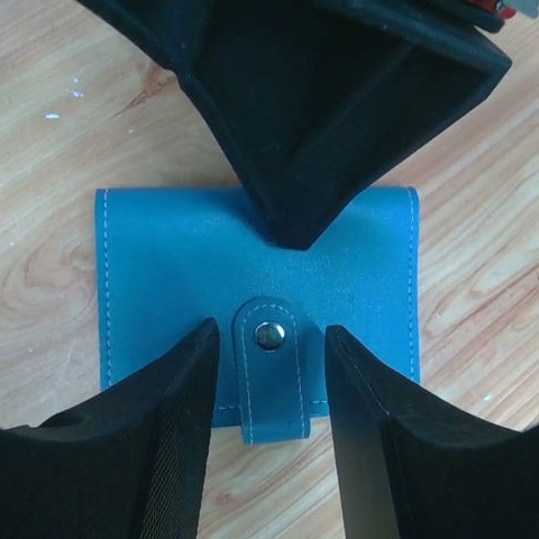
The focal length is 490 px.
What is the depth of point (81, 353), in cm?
15.6
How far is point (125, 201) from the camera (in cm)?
14.2
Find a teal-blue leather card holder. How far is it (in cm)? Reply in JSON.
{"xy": [193, 266], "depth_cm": 14.5}
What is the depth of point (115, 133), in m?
0.160
